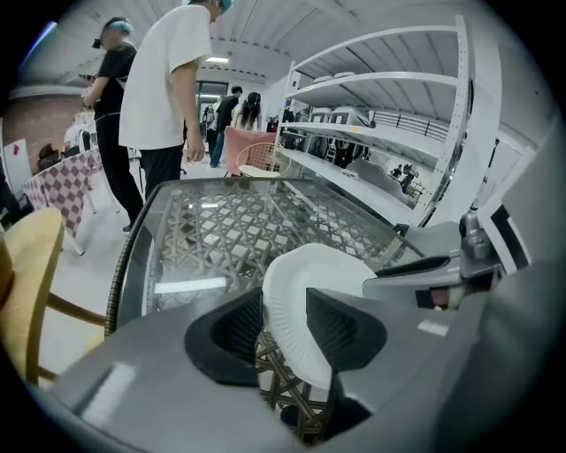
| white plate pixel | (304, 264) |
